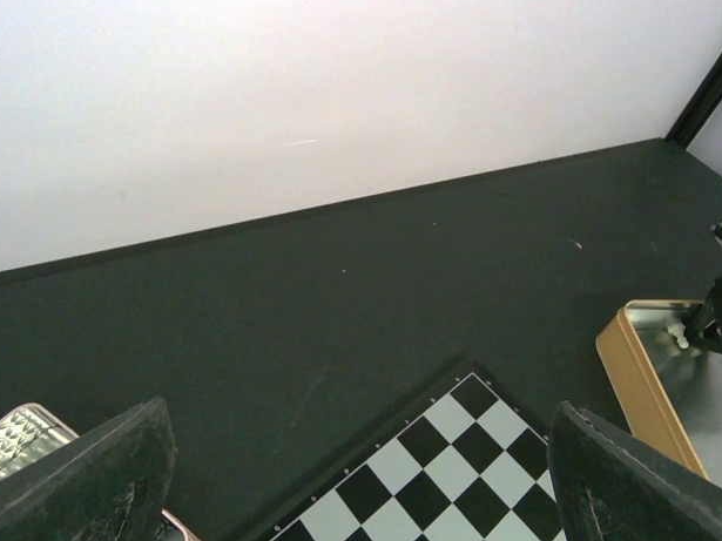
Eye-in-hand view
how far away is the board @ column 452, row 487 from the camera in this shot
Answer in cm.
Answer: 34.9 centimetres or so.
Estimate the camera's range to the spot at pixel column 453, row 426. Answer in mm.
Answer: I'd say 381 millimetres.
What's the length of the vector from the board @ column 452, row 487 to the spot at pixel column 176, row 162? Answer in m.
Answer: About 0.401 metres apart.
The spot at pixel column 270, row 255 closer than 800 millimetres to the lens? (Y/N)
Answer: Y
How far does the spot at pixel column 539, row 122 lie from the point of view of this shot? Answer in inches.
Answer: 24.8 inches from the camera.
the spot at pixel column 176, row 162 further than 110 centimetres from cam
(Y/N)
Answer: N
